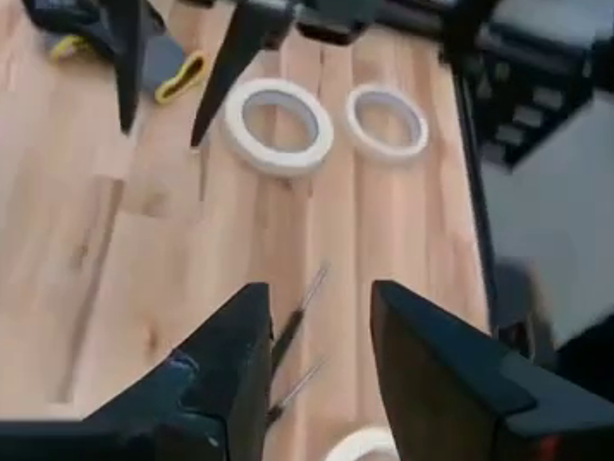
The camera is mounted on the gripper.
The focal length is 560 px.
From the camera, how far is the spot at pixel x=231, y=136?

536 mm

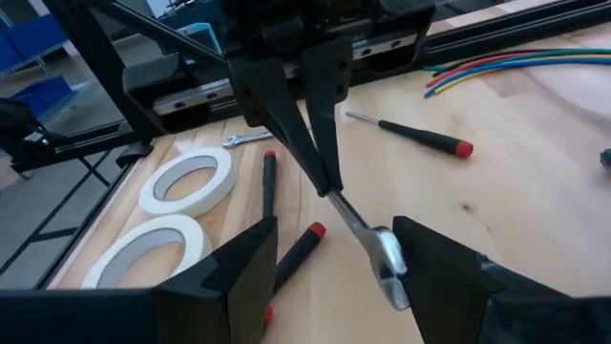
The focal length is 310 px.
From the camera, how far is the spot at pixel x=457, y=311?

67 mm

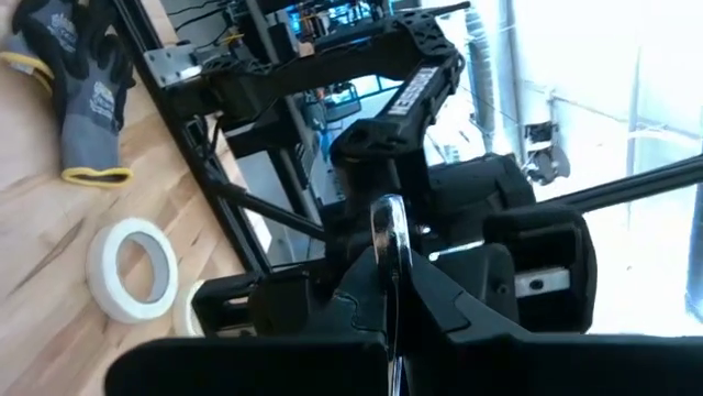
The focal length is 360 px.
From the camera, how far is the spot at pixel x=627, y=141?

2798 mm

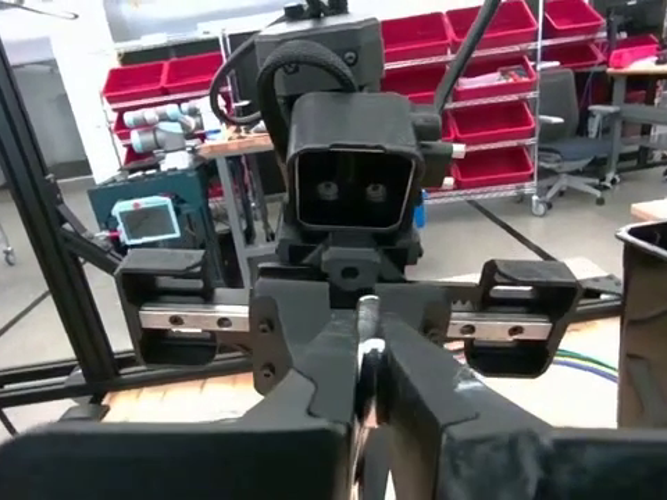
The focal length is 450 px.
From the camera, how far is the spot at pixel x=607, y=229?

2998 mm

